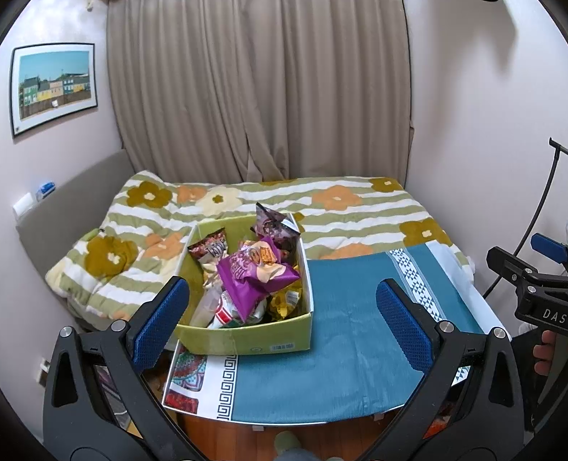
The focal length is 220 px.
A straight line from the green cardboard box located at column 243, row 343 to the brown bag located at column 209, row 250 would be 22.6 cm long.
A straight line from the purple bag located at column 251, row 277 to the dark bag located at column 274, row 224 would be 16.8 cm long.
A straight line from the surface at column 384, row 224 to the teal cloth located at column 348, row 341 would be 72.2 cm long.
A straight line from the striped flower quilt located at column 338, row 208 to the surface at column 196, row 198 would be 79.7 cm long.
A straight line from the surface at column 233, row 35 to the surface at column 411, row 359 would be 155.6 cm long.
